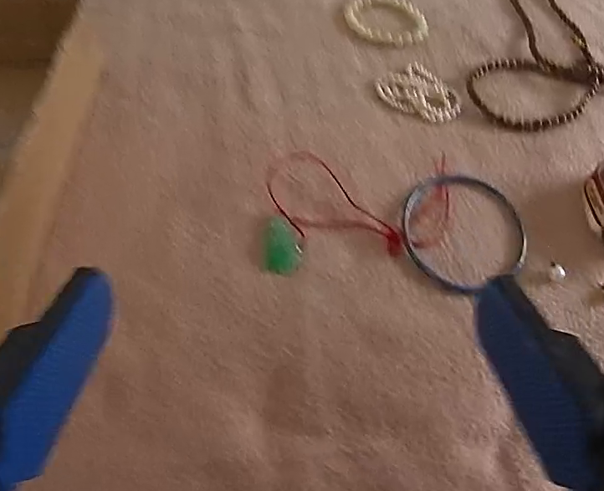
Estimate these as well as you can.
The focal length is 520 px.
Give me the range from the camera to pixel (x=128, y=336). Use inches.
Roughly 9.3 in.

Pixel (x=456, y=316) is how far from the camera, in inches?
Close to 9.5 in.

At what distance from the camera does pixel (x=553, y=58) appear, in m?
About 0.332 m.

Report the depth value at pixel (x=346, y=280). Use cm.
About 25.2 cm from the camera.

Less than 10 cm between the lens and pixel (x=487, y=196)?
No.

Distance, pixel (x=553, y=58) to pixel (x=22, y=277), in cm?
It's about 37.4 cm.

